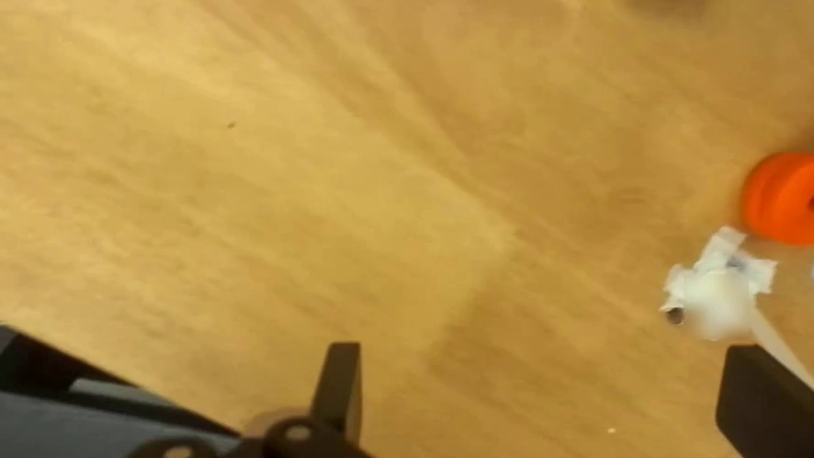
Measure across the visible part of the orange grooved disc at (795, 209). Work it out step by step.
Physical size ≈ 3.7 cm
Opposite edges: (790, 246), (805, 153)
Size in pixels = √((805 − 790)² + (246 − 153)²) = 94 px
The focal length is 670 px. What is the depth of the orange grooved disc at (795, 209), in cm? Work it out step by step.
Distance from the camera = focal length × physical size ÷ size in pixels = 670 × 3.7 ÷ 94 = 26.4 cm
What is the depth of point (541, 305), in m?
0.290
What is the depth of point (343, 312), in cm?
27.7
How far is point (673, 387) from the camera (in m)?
0.318
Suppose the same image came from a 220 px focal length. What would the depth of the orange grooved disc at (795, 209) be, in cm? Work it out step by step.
Distance from the camera = focal length × physical size ÷ size in pixels = 220 × 3.7 ÷ 94 = 8.7 cm
